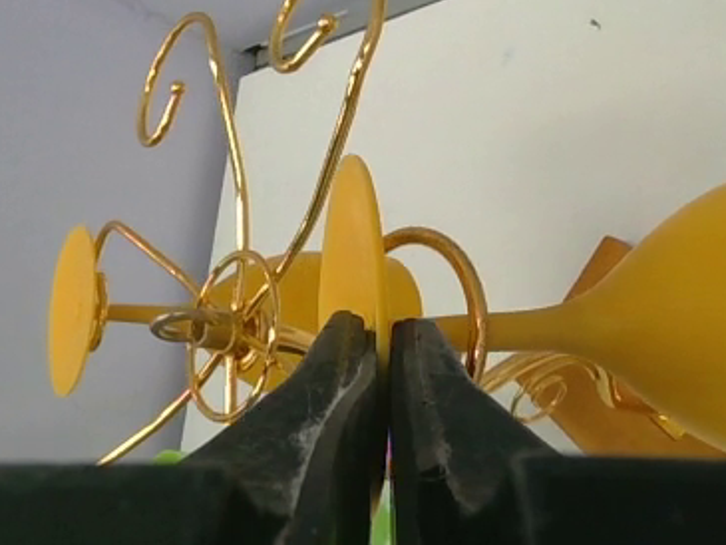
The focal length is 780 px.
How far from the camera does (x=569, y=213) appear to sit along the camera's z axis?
56.0 centimetres

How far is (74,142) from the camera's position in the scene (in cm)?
87.1

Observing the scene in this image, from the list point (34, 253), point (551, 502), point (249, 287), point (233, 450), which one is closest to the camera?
point (551, 502)

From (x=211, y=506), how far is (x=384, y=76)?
2.447 feet

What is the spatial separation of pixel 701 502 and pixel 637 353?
14.1 centimetres

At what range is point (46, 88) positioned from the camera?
850mm

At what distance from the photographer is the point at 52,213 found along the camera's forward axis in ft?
2.812

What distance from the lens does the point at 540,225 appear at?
579 millimetres

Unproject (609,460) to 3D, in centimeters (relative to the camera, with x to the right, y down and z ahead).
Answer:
(1.1, 0.8, 3.4)

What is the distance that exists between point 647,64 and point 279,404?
0.511 metres

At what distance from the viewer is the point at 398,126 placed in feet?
2.376

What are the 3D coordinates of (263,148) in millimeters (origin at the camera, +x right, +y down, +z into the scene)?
(-114, -144, 902)

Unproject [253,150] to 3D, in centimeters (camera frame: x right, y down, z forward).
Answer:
(-12.8, -14.4, 91.7)

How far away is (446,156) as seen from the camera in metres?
0.669

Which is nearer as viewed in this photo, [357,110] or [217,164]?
[357,110]

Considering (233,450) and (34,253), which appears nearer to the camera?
(233,450)

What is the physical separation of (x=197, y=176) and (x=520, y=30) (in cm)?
48.4

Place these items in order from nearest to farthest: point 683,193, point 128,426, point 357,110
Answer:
point 683,193 < point 357,110 < point 128,426

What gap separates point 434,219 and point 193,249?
40.6 centimetres

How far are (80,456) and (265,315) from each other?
70.3cm

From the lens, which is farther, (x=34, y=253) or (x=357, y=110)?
(x=34, y=253)

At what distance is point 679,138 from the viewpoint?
1.652 ft

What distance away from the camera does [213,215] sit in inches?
38.88
